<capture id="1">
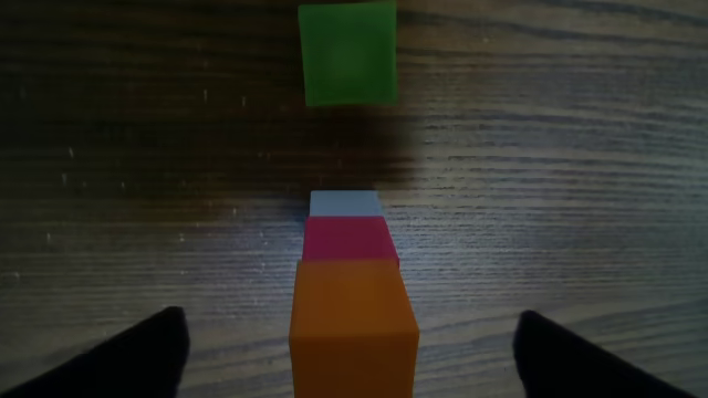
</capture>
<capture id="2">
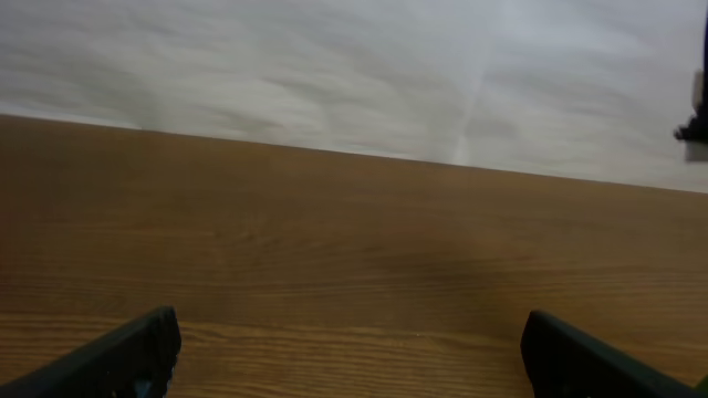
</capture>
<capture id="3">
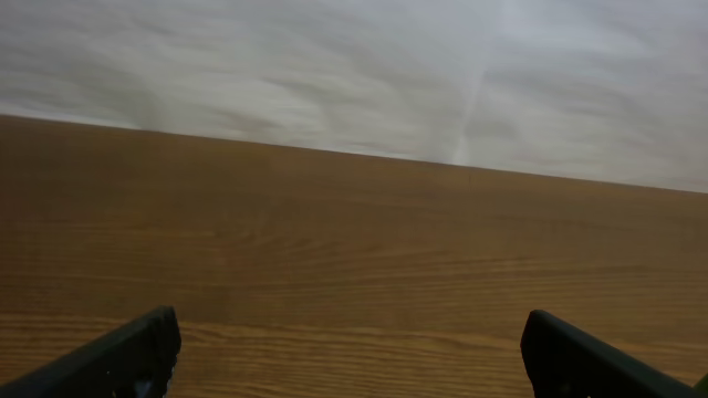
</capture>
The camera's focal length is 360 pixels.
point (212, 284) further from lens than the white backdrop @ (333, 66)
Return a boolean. False
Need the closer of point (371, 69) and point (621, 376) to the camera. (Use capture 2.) point (621, 376)
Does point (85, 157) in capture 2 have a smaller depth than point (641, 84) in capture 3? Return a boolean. True
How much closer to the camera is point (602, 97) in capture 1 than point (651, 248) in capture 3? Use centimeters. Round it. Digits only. 37
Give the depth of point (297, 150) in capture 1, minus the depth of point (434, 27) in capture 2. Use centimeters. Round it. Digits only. -41
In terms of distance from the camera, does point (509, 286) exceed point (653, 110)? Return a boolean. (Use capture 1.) True
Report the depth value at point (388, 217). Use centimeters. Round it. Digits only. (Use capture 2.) 47
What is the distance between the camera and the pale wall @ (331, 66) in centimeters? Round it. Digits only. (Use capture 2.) 57
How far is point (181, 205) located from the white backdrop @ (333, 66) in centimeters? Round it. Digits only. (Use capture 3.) 31
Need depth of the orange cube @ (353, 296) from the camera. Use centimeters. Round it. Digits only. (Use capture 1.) 8
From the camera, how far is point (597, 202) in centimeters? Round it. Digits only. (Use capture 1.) 15
